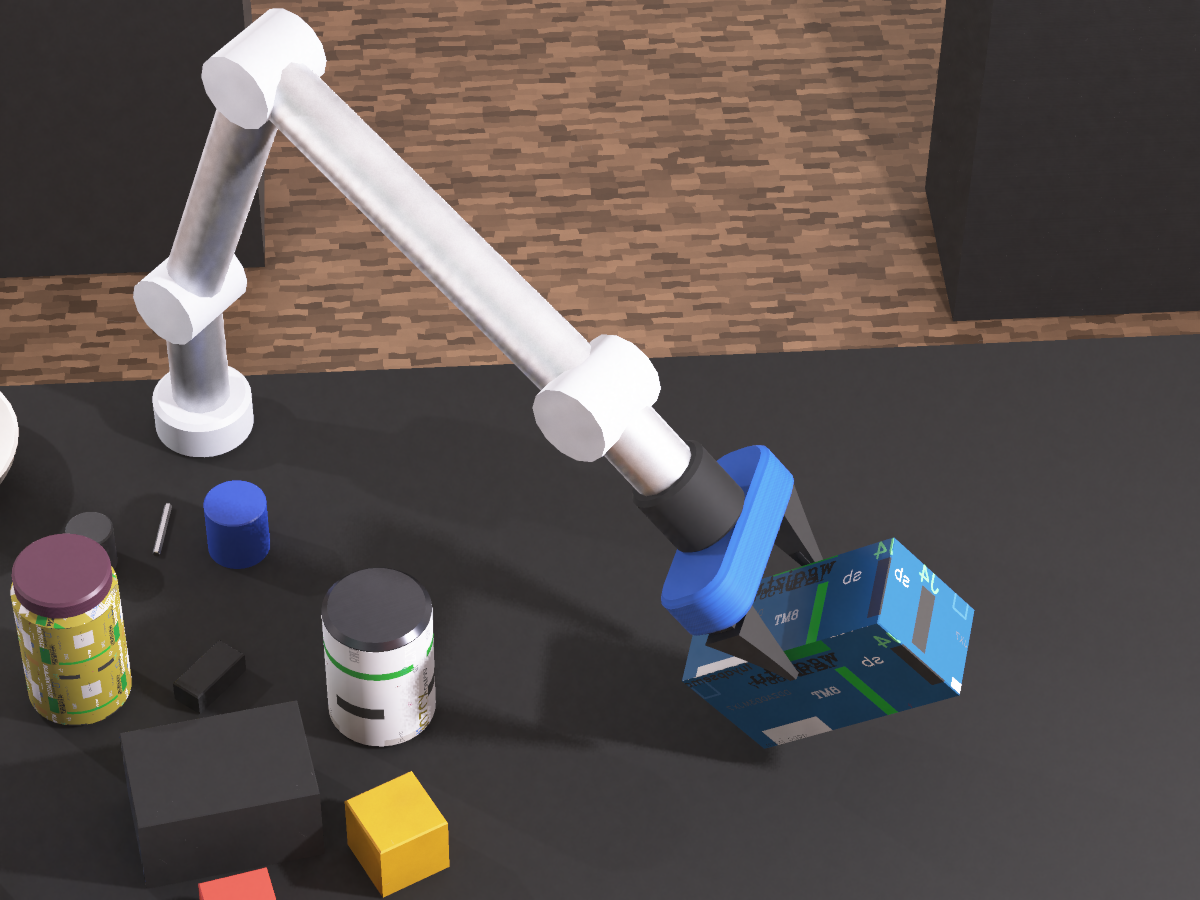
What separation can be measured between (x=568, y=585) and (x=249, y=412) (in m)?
0.280

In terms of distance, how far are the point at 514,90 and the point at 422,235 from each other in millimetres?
1889

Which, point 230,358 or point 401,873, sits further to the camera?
point 230,358

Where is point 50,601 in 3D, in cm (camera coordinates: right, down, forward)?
(-36.3, 10.0, 217.6)

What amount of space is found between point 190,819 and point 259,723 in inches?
3.45

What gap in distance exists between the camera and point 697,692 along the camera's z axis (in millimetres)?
2190

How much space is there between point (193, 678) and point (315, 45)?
0.451 metres

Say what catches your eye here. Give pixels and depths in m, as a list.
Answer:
- can (379, 656): 2.183 m
- cylinder (237, 524): 2.334 m

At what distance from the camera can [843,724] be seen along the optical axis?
2.183 metres

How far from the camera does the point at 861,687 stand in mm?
2143

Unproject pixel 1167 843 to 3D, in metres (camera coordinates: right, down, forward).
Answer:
(0.381, 0.264, 2.211)

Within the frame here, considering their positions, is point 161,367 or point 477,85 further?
point 477,85

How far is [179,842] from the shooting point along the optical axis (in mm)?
2148

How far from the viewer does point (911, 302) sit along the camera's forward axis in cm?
370.8

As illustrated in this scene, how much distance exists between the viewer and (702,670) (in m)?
2.174

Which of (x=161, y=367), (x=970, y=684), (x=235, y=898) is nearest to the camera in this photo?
(x=235, y=898)

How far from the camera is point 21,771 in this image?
224.1 cm

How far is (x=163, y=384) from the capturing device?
2446 mm
